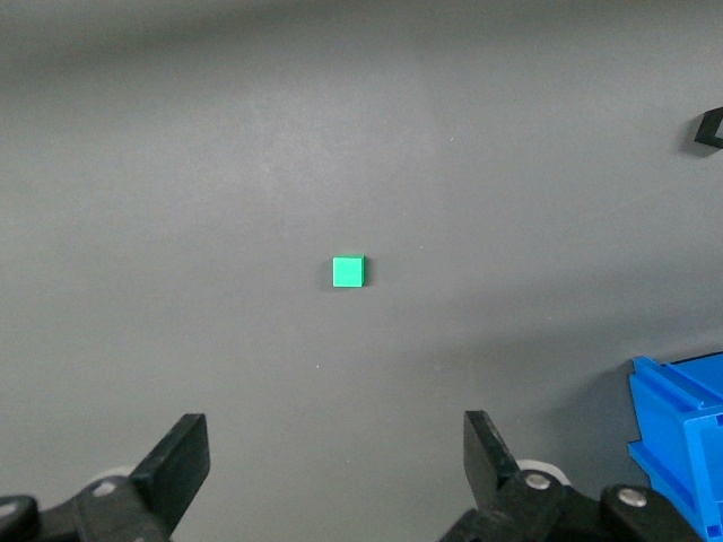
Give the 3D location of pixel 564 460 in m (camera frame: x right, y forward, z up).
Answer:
(0.268, 0.584, -0.248)

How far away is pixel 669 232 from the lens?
53.0cm

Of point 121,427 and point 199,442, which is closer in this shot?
point 199,442

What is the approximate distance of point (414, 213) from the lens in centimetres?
55.0

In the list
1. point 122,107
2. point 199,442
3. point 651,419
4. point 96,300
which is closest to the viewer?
point 199,442

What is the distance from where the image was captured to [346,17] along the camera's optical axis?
52.1 centimetres

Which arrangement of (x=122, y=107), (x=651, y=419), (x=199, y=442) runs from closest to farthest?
(x=199, y=442) → (x=651, y=419) → (x=122, y=107)

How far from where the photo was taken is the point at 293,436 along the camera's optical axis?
0.609m

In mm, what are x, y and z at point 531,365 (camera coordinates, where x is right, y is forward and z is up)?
(217, 568, -116)

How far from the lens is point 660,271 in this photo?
53.8cm

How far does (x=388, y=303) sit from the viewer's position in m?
0.570

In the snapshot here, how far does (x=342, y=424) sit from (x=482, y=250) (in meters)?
0.300

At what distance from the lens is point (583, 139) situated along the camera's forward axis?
52.2 centimetres

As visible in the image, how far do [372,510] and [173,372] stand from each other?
1.121 feet

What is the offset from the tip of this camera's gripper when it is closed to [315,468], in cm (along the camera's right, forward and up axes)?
(-5.9, 44.9, -20.8)

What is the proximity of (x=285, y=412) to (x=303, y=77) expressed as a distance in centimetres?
44.0

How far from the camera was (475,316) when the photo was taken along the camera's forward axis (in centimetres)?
56.4

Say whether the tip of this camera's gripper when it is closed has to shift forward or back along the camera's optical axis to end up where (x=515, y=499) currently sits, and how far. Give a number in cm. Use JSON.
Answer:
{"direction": "back", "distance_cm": 6.5}

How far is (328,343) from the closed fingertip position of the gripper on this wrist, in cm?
42.3

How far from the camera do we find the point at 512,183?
0.536 m

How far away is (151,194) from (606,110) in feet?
1.890

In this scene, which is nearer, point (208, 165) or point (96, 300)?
point (208, 165)

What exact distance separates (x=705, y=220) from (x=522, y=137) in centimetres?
24.4

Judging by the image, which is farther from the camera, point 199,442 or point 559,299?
point 559,299

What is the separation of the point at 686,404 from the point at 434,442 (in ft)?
0.965

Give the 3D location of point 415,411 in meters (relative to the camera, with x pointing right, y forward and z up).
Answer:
(0.068, 0.589, -0.183)

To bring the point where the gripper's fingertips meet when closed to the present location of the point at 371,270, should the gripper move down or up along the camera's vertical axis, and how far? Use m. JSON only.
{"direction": "up", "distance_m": 0.069}
